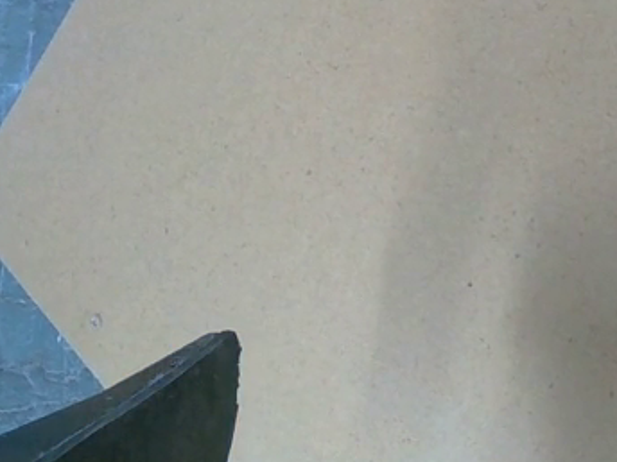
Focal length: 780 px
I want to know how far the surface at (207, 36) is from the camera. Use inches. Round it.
11 in.
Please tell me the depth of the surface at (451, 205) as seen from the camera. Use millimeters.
216 mm.
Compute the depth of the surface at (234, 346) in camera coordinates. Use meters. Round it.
0.15 m.
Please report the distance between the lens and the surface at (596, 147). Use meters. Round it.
0.19 m.
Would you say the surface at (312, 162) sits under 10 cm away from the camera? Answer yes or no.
No.
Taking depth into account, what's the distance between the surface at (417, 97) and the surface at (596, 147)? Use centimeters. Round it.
6 cm.
